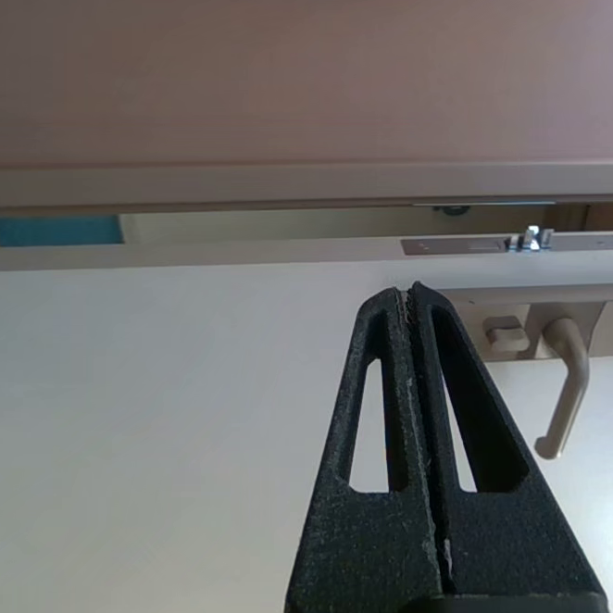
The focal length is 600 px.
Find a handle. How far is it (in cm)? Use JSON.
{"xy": [565, 339], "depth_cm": 56.4}
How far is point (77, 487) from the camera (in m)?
0.626
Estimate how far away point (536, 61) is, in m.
0.570
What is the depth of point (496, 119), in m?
0.595
